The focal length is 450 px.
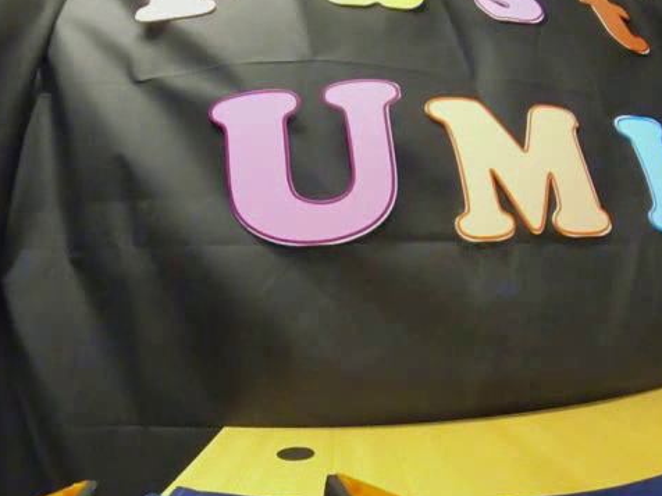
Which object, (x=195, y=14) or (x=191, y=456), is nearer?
(x=191, y=456)

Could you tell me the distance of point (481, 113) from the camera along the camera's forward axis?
0.844m

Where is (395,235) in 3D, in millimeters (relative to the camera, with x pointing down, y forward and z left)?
(-25, 737, -108)

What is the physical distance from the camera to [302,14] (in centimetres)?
93.3

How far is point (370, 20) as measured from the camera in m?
0.934

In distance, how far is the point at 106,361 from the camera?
702mm

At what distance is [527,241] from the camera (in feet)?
2.510

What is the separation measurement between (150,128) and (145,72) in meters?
0.188

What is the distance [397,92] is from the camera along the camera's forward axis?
845mm

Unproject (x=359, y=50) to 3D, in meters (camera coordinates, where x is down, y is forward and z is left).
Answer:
(-0.488, 0.897, -0.089)

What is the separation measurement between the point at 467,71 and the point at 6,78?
40.39 inches

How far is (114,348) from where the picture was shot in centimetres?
70.8

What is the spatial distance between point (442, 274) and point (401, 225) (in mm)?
113

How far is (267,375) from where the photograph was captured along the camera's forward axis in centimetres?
69.7

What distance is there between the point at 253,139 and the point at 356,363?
477mm

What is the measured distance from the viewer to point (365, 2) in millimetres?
984

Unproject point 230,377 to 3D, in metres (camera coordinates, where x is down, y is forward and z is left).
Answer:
(0.244, 0.698, 0.163)

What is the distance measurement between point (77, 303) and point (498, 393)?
2.591ft

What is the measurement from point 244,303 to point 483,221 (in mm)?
452
